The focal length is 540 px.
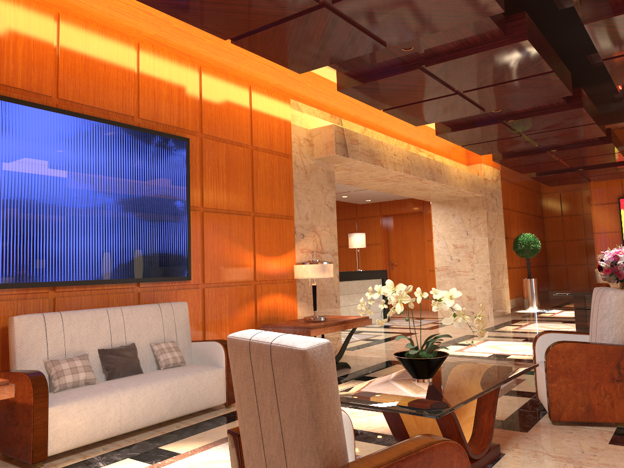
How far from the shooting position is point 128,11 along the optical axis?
205 inches

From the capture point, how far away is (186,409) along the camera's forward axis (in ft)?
14.3

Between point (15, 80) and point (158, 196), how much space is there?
60.8 inches

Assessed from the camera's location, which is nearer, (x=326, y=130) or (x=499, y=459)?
(x=499, y=459)

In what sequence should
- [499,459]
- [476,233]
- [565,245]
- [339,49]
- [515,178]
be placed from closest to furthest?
[499,459] → [339,49] → [476,233] → [515,178] → [565,245]

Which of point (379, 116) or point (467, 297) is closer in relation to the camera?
point (379, 116)

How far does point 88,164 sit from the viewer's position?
15.1 ft

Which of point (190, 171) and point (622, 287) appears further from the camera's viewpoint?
point (622, 287)

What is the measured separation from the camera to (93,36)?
483 cm

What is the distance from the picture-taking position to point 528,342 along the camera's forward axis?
8.11 metres

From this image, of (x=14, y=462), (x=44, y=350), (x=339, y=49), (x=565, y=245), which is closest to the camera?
(x=14, y=462)

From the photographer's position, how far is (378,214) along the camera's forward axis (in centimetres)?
1536

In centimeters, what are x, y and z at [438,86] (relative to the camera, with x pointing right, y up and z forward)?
(149, 148, 636)

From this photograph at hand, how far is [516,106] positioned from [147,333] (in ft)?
18.1

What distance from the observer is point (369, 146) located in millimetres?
8121

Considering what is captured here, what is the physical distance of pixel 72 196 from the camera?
4.46 m

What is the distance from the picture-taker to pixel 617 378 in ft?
12.5

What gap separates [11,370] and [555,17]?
268 inches

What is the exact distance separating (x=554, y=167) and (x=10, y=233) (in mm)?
11197

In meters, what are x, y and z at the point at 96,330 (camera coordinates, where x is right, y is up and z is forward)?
(-1.70, -0.94, 4.27)

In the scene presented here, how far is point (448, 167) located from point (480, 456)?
8037 millimetres

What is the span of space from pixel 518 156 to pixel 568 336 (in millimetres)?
6917

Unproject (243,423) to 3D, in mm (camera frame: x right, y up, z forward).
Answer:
(-256, -786, 2013)
